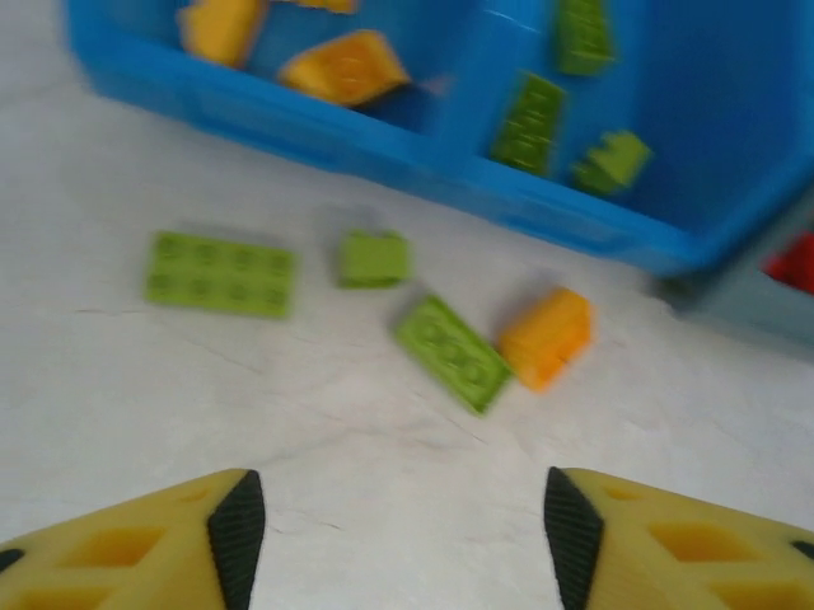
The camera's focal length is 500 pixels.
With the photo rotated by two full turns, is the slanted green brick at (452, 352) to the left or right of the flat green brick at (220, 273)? right
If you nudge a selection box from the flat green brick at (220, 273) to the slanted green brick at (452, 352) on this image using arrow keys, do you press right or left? right
